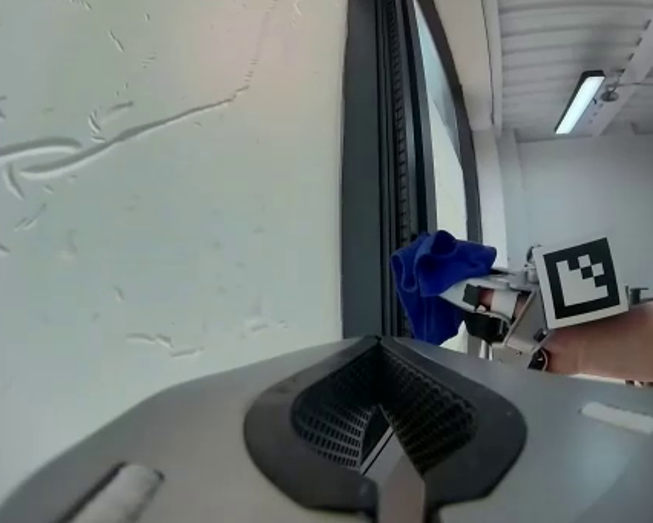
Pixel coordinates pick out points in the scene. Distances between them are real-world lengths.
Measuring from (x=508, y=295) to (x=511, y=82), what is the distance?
269.6 centimetres

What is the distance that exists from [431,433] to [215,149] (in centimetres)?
21.0

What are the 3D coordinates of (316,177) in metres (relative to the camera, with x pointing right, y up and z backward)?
(-0.013, 0.093, -0.248)

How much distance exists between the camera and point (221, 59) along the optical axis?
0.14 metres

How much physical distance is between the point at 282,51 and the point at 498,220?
283.8cm

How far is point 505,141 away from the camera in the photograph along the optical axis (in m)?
2.20

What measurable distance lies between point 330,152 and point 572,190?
3.61 meters

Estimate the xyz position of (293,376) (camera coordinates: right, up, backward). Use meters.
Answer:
(-0.012, -0.041, -0.081)

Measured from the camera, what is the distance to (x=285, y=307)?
0.22 m

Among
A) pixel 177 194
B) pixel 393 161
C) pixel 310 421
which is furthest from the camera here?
pixel 393 161

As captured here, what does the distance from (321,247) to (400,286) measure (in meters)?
0.10

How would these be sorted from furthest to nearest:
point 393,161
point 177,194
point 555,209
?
1. point 555,209
2. point 393,161
3. point 177,194

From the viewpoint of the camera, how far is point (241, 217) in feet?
0.60

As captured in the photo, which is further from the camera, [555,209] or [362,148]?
[555,209]

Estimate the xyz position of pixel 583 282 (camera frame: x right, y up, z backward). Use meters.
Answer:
(0.186, -0.024, -0.109)

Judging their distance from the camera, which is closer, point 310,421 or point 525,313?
point 310,421

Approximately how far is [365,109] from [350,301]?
0.25 meters

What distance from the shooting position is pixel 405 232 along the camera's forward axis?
0.25 m

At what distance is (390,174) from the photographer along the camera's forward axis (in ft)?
0.81

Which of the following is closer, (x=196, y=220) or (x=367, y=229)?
(x=196, y=220)

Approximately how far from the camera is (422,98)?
26.8 centimetres

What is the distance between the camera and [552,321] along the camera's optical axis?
4.89 inches

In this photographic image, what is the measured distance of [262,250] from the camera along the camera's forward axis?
0.20 meters
